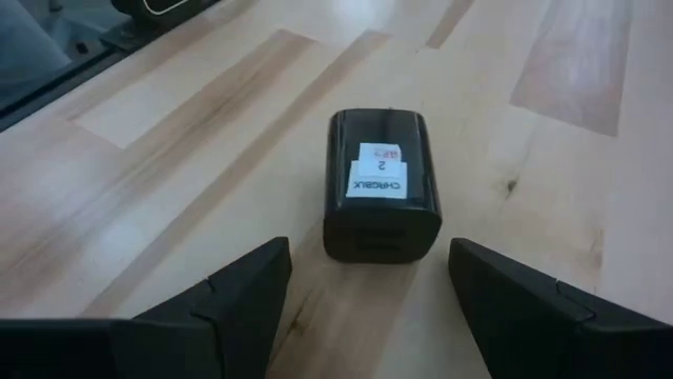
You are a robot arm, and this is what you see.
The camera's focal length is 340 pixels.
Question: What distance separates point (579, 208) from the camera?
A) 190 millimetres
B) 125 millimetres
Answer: B

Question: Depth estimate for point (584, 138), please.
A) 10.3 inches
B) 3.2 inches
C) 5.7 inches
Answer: C

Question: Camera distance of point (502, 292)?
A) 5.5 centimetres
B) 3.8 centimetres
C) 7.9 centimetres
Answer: C

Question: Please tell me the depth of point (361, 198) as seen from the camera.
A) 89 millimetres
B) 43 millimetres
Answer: A

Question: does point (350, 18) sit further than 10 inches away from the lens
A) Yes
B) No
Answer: B

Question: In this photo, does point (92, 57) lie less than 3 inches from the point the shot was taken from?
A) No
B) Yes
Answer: A

